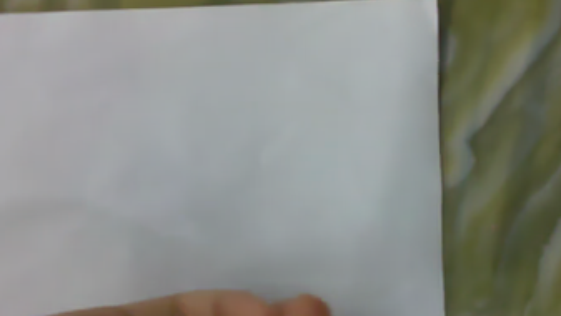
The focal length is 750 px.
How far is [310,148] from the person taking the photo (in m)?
0.274

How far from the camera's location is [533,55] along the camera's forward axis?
274 mm

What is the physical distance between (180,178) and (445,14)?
0.113 meters

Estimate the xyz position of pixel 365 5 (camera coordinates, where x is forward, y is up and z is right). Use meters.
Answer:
(0.269, 0.055, 0.030)

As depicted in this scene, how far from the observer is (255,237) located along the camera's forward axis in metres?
0.276

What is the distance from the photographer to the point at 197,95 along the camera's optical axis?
0.271 metres

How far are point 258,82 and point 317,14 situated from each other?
3.2cm

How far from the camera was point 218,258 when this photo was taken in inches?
10.86

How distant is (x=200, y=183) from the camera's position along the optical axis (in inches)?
10.77

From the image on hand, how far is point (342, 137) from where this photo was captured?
27.3cm

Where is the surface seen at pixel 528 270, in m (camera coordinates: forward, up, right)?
(0.279, -0.042, 0.093)

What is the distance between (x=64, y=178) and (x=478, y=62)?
0.156 m

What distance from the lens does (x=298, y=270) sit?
0.277 m

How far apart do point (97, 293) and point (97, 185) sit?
40 millimetres

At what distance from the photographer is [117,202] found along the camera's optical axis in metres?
0.274

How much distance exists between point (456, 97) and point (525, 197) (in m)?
0.045

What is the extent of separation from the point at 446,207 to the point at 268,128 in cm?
7.2

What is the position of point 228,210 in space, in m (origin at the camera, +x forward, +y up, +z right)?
(0.275, -0.019, -0.019)
